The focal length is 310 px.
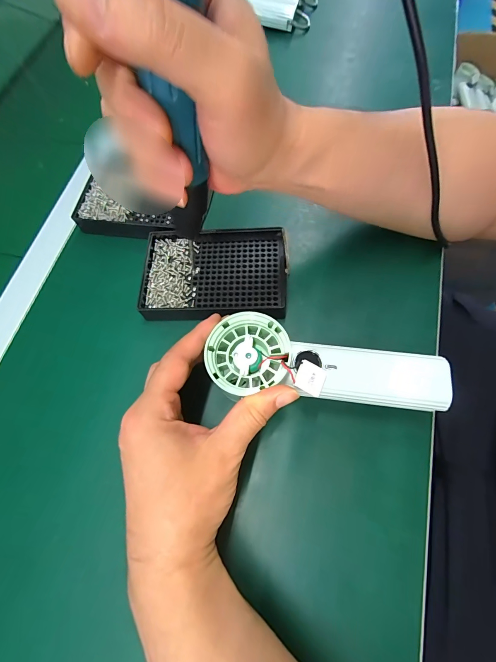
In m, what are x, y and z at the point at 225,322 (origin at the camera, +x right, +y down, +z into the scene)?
(-0.017, -0.006, 0.231)

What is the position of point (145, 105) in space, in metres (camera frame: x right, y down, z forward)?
(-0.047, -0.104, 0.141)

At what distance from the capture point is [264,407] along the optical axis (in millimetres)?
200

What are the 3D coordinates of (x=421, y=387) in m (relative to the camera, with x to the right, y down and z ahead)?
(0.124, 0.041, 0.218)

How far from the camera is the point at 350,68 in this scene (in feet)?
1.329

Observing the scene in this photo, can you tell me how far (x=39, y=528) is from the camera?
1.282 ft

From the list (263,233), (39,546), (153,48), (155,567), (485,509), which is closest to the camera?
(153,48)

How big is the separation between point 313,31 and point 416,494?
23.89 inches

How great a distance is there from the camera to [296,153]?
181 mm

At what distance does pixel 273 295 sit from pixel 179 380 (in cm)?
12.6

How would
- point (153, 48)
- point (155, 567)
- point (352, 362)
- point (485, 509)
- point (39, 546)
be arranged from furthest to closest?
point (39, 546), point (485, 509), point (352, 362), point (155, 567), point (153, 48)

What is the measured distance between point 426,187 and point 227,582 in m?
0.300

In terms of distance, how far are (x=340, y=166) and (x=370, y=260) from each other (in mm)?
141

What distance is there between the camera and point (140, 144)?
15.2 cm

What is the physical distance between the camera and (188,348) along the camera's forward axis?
0.213m

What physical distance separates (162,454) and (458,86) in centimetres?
133.5

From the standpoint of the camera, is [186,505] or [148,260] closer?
[186,505]

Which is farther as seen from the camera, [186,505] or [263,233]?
[263,233]

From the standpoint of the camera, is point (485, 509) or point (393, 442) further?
point (485, 509)

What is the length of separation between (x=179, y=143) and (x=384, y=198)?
0.531 feet

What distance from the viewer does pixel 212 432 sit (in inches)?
7.72

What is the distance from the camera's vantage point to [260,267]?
0.969 feet

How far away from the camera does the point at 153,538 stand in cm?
16.5
